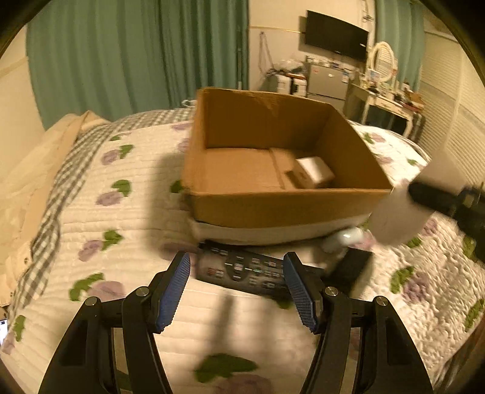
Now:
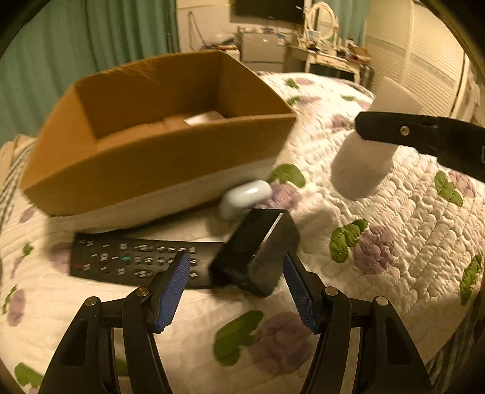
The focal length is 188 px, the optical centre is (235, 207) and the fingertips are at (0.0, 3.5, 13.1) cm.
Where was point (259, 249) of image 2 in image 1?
[357, 278]
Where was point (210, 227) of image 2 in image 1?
[313, 255]
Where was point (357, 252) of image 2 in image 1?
[405, 288]
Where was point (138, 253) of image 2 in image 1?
[267, 268]
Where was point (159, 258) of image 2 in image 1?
[282, 274]
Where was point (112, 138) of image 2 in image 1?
[221, 152]
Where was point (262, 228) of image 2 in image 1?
[358, 264]
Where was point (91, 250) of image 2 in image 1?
[223, 259]
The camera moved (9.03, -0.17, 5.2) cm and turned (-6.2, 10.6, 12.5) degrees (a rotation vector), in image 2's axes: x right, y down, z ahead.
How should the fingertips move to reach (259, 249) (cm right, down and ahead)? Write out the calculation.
Match in image 1: (357, 278)
Lens distortion: too large to triangulate
Estimated depth ~ 12.9 cm
Right of the camera = (x - centre x) * depth / focal length = (259 - 235) * 12.9 / 188 = 1.6 cm
Down from the camera = (y - centre y) * depth / focal length = (249 - 207) * 12.9 / 188 = 2.9 cm
Offset = (right, down, depth) - fingertips = (1.6, 2.9, 12.9) - (0.0, 3.5, 13.1) = (1.6, -0.6, -0.2) cm
Would the fingertips close on that exact spot? yes
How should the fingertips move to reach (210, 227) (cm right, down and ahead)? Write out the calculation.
Match in image 1: (313, 255)
Lens distortion: too large to triangulate
Estimated depth ~ 18.4 cm
Right of the camera = (x - centre x) * depth / focal length = (210 - 235) * 18.4 / 188 = -2.4 cm
Down from the camera = (y - centre y) * depth / focal length = (227 - 207) * 18.4 / 188 = 2.0 cm
Offset = (right, down, depth) - fingertips = (-2.4, 2.0, 18.4) - (0.0, 3.5, 13.1) = (-2.4, -1.5, 5.3) cm
Would the fingertips close on that exact spot? no
